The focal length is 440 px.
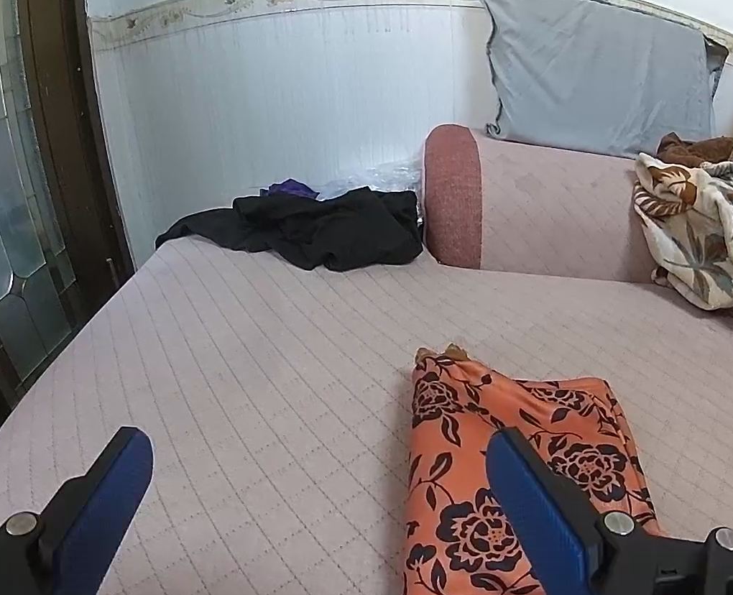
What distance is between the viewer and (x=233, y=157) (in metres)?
1.081

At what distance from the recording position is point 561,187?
0.764 metres

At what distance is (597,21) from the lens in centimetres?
72.0

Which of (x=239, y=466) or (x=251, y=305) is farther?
(x=251, y=305)

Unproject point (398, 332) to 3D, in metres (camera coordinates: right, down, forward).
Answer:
(0.044, 0.047, 0.598)

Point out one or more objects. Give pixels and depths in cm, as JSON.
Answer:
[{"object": "black garment", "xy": [318, 228], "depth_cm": 74.0}, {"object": "pale quilted sofa seat", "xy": [261, 376], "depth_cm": 51.2}]

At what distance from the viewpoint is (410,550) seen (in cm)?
27.7

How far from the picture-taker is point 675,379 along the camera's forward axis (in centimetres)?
50.2

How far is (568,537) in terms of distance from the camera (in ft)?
0.225

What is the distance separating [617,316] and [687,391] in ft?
0.628

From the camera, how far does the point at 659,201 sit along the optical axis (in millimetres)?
692

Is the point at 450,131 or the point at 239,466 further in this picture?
the point at 450,131

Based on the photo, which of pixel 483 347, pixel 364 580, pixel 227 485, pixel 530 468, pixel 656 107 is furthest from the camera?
pixel 656 107

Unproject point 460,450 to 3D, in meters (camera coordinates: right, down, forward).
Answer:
(0.077, 0.121, 0.331)

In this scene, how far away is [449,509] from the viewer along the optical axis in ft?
0.953

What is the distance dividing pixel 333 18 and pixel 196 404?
2.906 ft

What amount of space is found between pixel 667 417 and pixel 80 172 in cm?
128.4

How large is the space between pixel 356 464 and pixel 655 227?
0.695 m
